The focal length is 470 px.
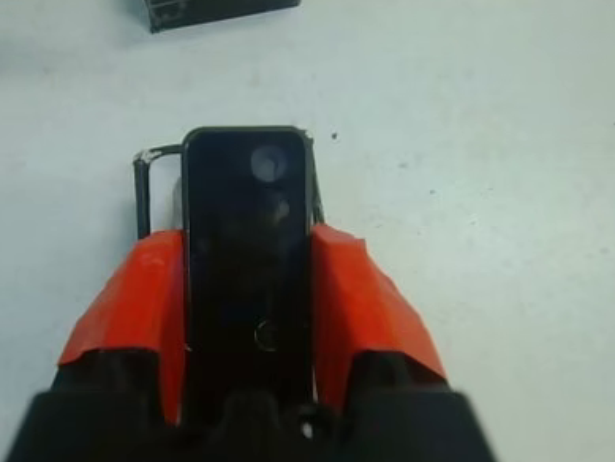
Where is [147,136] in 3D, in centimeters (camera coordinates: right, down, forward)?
(-5.3, -3.1, 15.6)

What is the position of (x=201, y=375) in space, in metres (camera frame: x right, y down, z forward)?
(-0.024, 0.033, 0.104)

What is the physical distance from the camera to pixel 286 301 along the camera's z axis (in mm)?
108

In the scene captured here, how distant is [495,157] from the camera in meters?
0.162

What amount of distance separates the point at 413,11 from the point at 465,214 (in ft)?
0.258

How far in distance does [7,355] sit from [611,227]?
18.4 centimetres

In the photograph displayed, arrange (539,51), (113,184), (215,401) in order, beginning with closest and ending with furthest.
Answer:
(215,401) → (113,184) → (539,51)

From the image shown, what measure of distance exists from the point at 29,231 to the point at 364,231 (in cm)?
10.5

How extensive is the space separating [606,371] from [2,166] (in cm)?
19.3

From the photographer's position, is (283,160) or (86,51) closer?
(283,160)

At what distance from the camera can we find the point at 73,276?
136 millimetres

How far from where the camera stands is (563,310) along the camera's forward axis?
14.4 centimetres

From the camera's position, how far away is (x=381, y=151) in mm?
160

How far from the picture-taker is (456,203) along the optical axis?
0.155 metres

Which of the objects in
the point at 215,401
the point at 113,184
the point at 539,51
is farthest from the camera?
the point at 539,51

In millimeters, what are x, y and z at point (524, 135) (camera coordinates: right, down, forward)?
(68, -30, 166)

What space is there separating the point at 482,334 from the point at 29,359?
13.1 centimetres

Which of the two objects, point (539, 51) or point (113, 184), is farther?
point (539, 51)

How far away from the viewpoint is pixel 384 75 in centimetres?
17.2

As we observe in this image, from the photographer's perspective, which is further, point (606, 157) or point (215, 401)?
point (606, 157)

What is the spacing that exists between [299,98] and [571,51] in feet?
0.307

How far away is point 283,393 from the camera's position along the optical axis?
0.345 feet

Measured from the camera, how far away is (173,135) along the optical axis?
0.516ft
